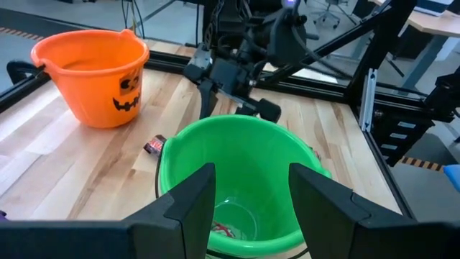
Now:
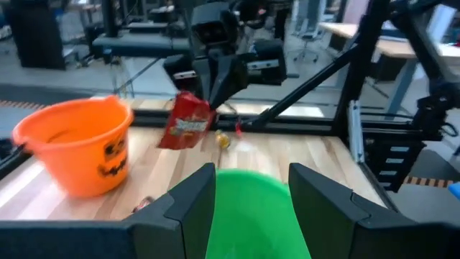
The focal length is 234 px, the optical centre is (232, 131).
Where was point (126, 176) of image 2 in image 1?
[138, 113]
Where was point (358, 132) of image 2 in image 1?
[370, 101]
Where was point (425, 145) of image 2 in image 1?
[433, 125]
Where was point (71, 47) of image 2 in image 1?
out of view
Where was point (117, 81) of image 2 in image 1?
[128, 20]
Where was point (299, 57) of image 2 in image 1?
[319, 21]
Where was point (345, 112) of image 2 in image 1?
[361, 80]
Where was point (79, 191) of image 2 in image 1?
[92, 122]
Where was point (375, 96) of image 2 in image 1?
[390, 72]
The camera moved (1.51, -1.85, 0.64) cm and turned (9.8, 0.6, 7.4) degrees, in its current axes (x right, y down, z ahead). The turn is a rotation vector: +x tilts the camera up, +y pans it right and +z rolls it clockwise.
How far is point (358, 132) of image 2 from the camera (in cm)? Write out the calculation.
Match in image 1: (370, 101)
Lens distortion: small
Corrected for the turn = (370, 101) rotated by (-9.8, -0.6, -7.4) degrees = (363, 124)
Shift in y = 124 - 132 = -8 px, too small to triangulate
Estimated depth ≈ 54.9 cm
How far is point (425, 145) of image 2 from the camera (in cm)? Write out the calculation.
Match in image 1: (433, 125)
Lens distortion: small
Corrected for the turn = (433, 125) rotated by (-9.8, -0.6, -7.4) degrees = (429, 139)
Shift in y = 139 - 145 = -6 px, too small to triangulate
Estimated depth ≈ 61.6 cm
